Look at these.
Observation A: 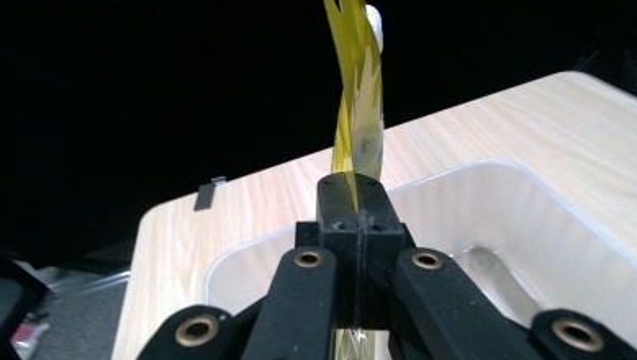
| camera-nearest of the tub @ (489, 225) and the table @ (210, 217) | tub |
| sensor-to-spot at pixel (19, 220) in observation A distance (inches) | 37 |
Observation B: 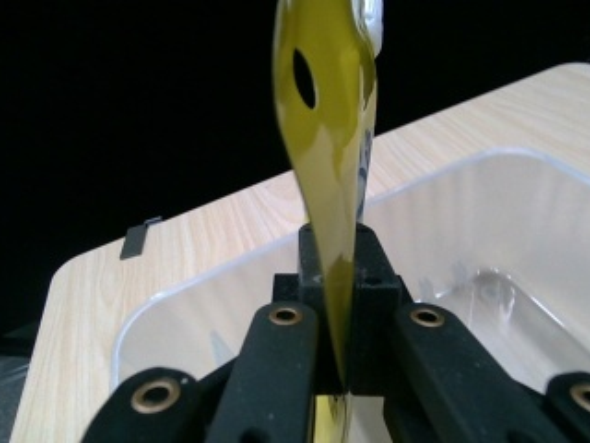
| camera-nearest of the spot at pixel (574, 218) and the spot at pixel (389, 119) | spot at pixel (574, 218) |
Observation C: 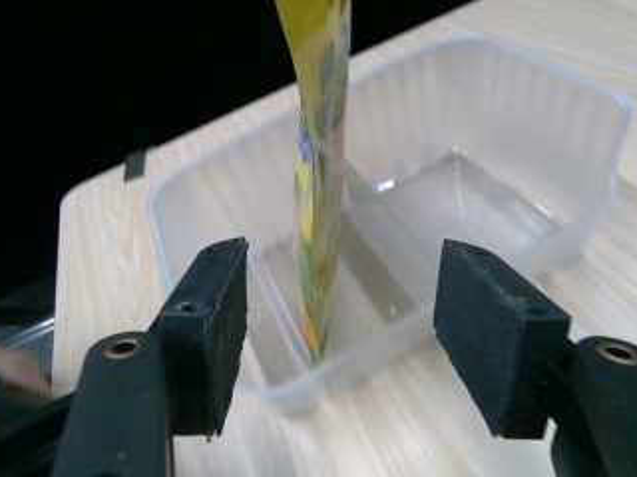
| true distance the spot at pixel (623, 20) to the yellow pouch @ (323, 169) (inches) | 17 |
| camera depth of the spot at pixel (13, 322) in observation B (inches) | 40 |
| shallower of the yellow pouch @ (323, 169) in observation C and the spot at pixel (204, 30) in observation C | yellow pouch @ (323, 169) in observation C |
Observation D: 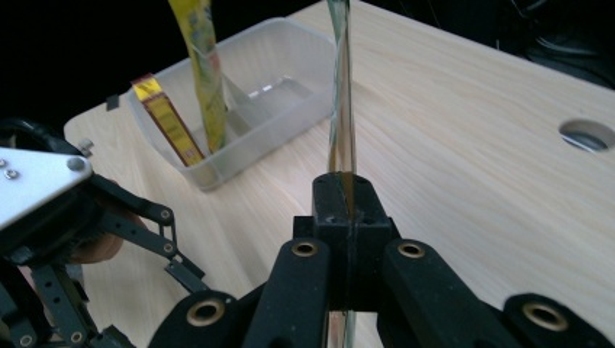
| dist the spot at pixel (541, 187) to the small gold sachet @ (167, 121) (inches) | 14 |
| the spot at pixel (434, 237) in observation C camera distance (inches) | 12 |
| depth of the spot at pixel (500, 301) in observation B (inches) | 10 |
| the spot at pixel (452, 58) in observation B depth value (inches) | 37 |
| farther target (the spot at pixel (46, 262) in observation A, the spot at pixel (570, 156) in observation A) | spot at pixel (46, 262) in observation A |
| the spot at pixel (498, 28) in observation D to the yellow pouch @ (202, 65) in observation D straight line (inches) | 57 |
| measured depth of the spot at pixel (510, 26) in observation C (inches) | 18 |
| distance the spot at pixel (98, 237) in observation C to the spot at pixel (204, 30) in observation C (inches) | 23 |
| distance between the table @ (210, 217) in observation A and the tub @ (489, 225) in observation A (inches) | 12 |
